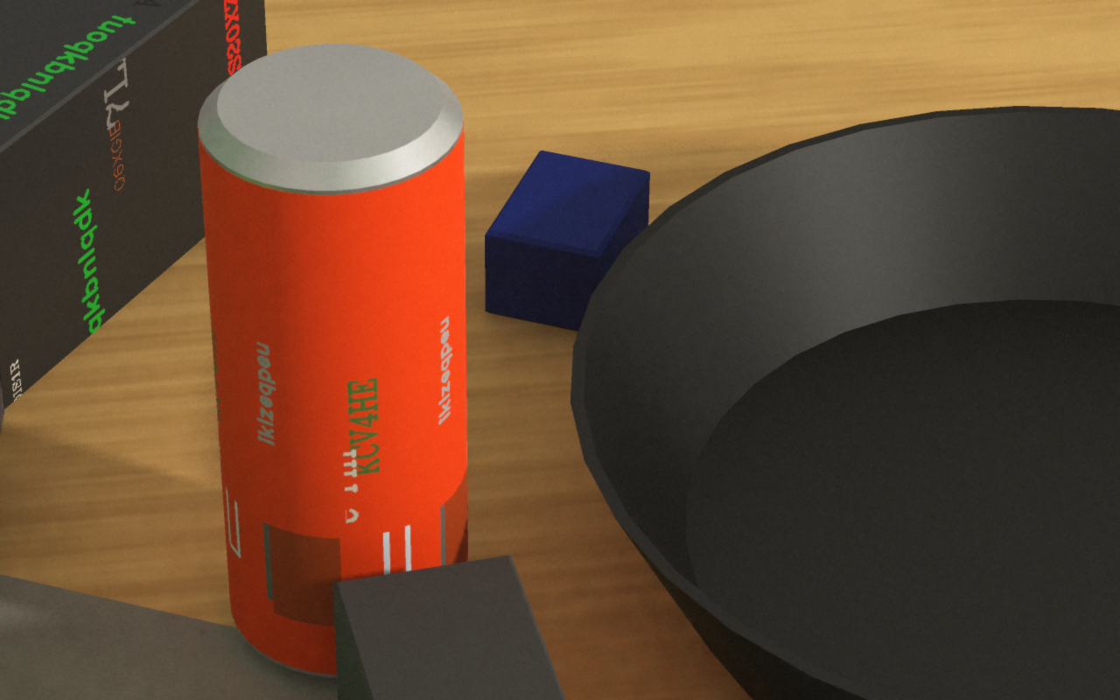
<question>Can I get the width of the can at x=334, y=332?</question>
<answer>approximately 5.2 centimetres</answer>
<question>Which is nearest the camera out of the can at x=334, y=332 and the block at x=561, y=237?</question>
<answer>the can</answer>
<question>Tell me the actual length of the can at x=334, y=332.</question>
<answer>approximately 11.3 centimetres</answer>
